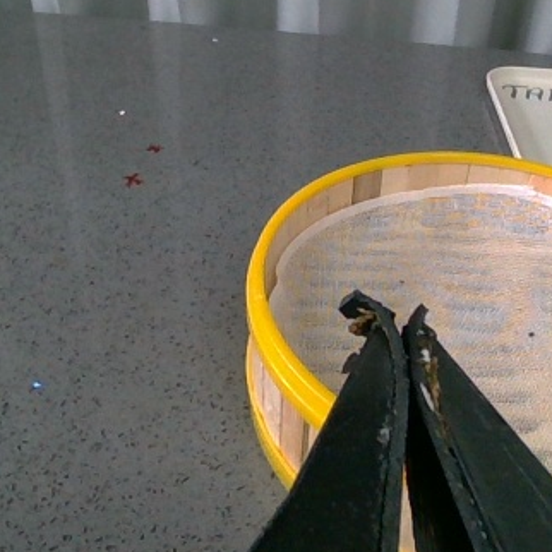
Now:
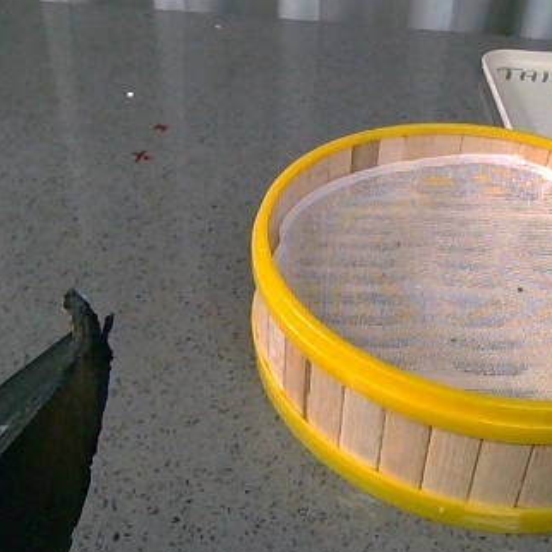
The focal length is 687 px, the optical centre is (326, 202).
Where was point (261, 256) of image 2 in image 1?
[256, 302]
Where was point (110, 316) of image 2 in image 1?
[96, 358]
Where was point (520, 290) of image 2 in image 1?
[531, 335]
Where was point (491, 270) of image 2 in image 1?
[500, 311]
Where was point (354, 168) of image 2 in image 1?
[355, 200]
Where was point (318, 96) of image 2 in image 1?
[317, 115]
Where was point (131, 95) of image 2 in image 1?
[123, 113]
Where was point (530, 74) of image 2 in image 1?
[536, 92]
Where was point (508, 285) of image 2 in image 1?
[518, 329]
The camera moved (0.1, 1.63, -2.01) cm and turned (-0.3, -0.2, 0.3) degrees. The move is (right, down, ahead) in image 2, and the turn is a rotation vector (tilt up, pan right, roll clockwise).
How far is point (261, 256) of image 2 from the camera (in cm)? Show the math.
Same point in image 1: (256, 302)
Lens distortion: small
With the camera's turn undone = (256, 302) rotated by (0.3, 0.2, -0.3) degrees = (259, 299)
Shift in y = 299 − 256 = 43 px
Pixels from centre = 299 − 202 = 97 px
Depth = (focal length × move down − pixels from centre × move ahead) / shift = (687 × 1.63 − 97 × (-2.01)) / 43 = (1119.81 − (-194.97)) / 43 = 1314.78 / 43 = 30.6 cm
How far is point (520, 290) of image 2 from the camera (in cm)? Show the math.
Same point in image 1: (531, 335)
Lens distortion: small
With the camera's turn undone = (531, 335) rotated by (0.3, 0.2, -0.3) degrees = (534, 330)
Shift in y = 330 − 290 = 40 px
Pixels from centre = 330 − 202 = 128 px
Depth = (focal length × move down − pixels from centre × move ahead) / shift = (687 × 1.63 − 128 × (-2.01)) / 40 = (1119.81 − (-257.28)) / 40 = 1377.09 / 40 = 34.4 cm
